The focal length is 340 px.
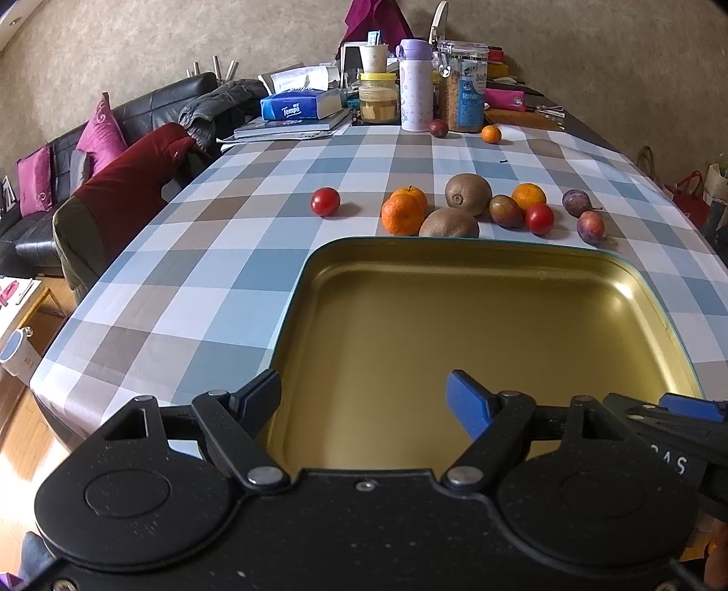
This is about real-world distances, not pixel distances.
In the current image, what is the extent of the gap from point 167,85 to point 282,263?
7.277 ft

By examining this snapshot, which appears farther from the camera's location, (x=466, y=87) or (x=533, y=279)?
(x=466, y=87)

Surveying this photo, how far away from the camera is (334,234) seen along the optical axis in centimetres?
36.9

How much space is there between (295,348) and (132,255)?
316 millimetres

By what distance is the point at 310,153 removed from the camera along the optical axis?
56.6 centimetres

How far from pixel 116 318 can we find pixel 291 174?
13.34 inches

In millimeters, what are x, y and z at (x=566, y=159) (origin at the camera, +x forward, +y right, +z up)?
(522, 376, 259)

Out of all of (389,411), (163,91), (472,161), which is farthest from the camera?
(163,91)

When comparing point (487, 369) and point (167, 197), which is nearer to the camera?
point (487, 369)

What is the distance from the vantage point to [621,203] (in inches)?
15.88

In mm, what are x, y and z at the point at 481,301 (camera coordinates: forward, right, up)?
(278, 98, -4)

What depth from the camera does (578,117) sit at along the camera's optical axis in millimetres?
1401

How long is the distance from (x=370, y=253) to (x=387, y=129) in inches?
18.10

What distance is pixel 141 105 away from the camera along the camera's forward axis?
59.92 inches

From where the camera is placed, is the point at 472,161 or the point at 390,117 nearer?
the point at 472,161

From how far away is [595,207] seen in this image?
395mm

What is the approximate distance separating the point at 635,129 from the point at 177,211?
2225mm

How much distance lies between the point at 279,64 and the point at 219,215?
1.622m

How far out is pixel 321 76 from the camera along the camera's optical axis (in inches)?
25.65

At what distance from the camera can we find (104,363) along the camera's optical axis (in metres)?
0.253

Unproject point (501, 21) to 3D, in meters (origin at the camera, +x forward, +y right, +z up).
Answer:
(1.187, 0.682, 1.390)

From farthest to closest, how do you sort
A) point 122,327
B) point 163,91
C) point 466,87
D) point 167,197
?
point 163,91 > point 167,197 > point 466,87 > point 122,327

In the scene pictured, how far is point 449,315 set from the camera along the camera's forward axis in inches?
10.63
